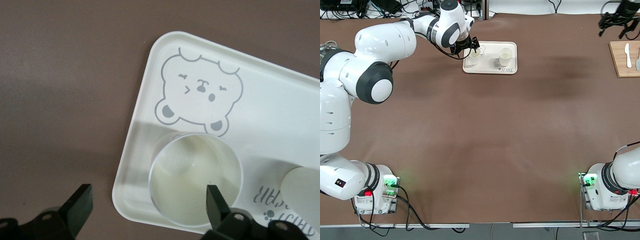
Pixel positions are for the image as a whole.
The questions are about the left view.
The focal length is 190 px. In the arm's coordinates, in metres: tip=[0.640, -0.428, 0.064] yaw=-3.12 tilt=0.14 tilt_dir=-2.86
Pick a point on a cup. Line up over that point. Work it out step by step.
Cup: pixel (195, 180)
Going straight down, the gripper lands at: (148, 190)
Offset right in the image ≈ 0.056 m
Offset up in the image ≈ -0.009 m (measured in the arm's xy plane; from this camera angle, the point appears above the landing spot)
Image right, in the arm's axes = (cos(yaw), sin(yaw)) = (cos(-3.12), sin(-3.12)) = (-1.000, -0.022)
Image up, in the arm's axes = (-sin(yaw), cos(yaw)) = (0.022, -1.000)
Move = offset right * image right + offset up * image up = 0.056 * (-1.000, -0.022) + (-0.009) * (0.022, -1.000) = (-0.056, 0.008) m
Target = tip + move = (0.640, -0.428) + (-0.056, 0.008) = (0.584, -0.420) m
Length of the move = sqrt((-0.056)^2 + 0.008^2) = 0.057 m
Lined up before moving (within 0.02 m)? 0.057 >= 0.02, so no
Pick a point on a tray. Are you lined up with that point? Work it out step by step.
Tray: pixel (270, 100)
Going straight down, the gripper lands at: (148, 190)
Offset right in the image ≈ 0.157 m
Offset up in the image ≈ 0.083 m
Image right, in the arm's axes = (cos(yaw), sin(yaw)) = (cos(-3.12), sin(-3.12)) = (-1.000, -0.022)
Image up, in the arm's axes = (-sin(yaw), cos(yaw)) = (0.022, -1.000)
Move = offset right * image right + offset up * image up = 0.157 * (-1.000, -0.022) + 0.083 * (0.022, -1.000) = (-0.155, -0.086) m
Target = tip + move = (0.640, -0.428) + (-0.155, -0.086) = (0.485, -0.514) m
Length of the move = sqrt((-0.155)^2 + (-0.086)^2) = 0.177 m
Lined up (within 0.02 m)? 0.177 >= 0.02, so no
